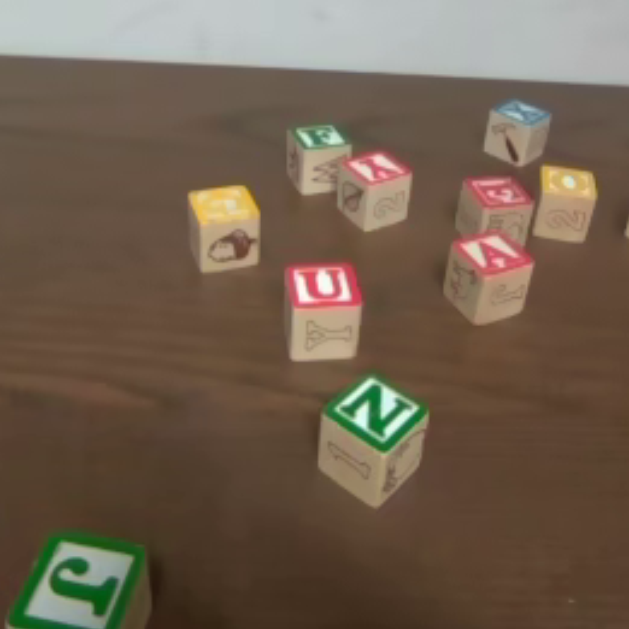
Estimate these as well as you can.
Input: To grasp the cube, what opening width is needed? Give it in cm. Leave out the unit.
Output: 3.8
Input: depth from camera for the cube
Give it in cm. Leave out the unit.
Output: 35.8
